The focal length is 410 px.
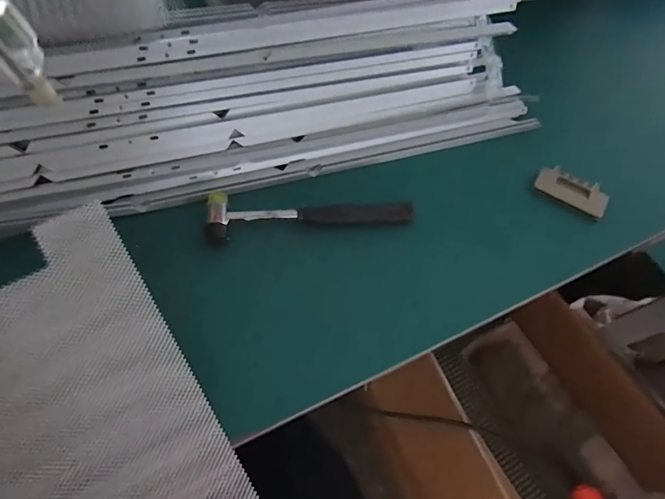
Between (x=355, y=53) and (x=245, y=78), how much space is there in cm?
14.1

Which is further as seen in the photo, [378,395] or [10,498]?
[378,395]

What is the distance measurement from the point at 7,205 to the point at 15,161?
5.1 centimetres

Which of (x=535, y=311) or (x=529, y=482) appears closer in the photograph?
(x=529, y=482)

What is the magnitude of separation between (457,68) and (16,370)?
0.592m

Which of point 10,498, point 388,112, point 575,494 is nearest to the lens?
point 10,498

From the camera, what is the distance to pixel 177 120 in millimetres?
444

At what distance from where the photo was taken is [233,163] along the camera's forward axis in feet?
1.575

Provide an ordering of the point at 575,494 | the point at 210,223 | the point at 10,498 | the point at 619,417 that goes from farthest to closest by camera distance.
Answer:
the point at 619,417 → the point at 575,494 → the point at 210,223 → the point at 10,498

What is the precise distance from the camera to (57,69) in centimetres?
36.6

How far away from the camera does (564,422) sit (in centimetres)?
69.3

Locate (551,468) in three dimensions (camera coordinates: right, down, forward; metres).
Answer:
(0.330, 0.331, 0.634)

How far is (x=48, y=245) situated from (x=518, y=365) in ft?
2.382

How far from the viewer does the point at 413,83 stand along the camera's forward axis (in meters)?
0.532

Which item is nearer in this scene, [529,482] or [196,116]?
[196,116]

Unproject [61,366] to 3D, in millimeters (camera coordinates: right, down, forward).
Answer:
(-231, 100, 334)

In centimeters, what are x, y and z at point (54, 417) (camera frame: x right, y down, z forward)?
(-23.0, 13.8, 32.4)

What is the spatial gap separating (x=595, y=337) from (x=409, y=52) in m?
0.589

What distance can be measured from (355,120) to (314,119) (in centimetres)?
5.5

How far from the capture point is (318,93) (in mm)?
497

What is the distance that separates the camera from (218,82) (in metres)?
0.446

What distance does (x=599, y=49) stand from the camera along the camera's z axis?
0.753 meters

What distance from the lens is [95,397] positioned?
337mm
